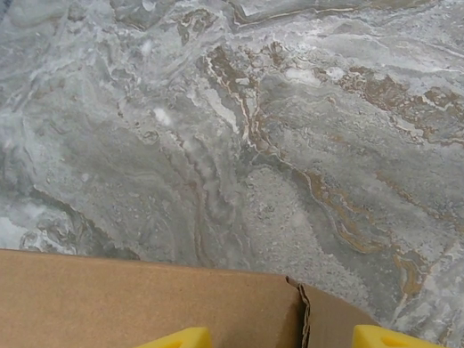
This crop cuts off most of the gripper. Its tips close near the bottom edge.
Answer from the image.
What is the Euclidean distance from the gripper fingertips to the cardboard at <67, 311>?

approx 80 mm

